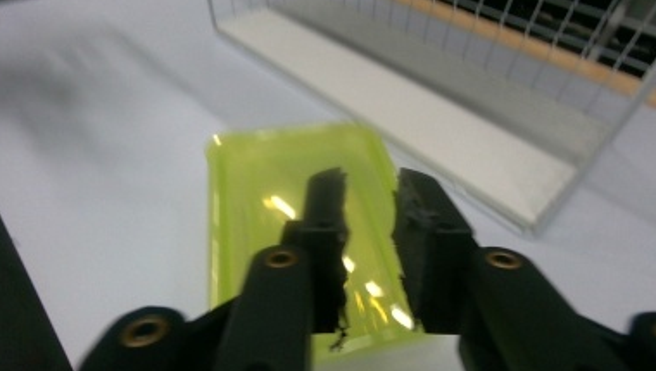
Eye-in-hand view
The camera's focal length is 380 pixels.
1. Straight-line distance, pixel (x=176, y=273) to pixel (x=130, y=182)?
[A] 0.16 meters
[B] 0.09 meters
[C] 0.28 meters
B
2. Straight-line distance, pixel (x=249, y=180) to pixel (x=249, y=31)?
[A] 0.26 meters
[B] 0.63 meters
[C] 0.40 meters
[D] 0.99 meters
A
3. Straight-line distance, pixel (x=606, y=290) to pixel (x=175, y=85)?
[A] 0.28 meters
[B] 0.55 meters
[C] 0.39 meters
C
